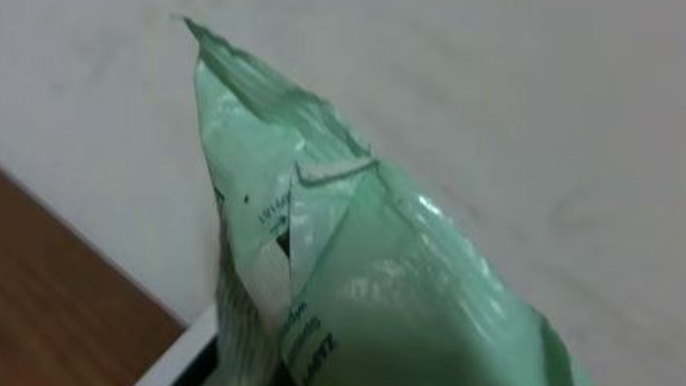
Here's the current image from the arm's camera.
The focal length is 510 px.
* **larger camera distance the spot at x=487, y=287 or the spot at x=353, y=115:** spot at x=353, y=115
* **the green packet @ x=358, y=298 to the spot at x=35, y=326 dist (cm):** 20
* **viewer distance to the green packet @ x=358, y=298 (cm):** 6
* **depth to the spot at x=175, y=327 (cm):** 25
* **further back: the spot at x=302, y=259 or the spot at x=386, y=101:** spot at x=386, y=101
* **estimated depth of the spot at x=35, y=326 (cm):** 21
* **est. distance the spot at x=353, y=115 to the spot at x=487, y=287 (cm):** 14
* **sensor-to-spot at x=366, y=184 distance (cm):** 7
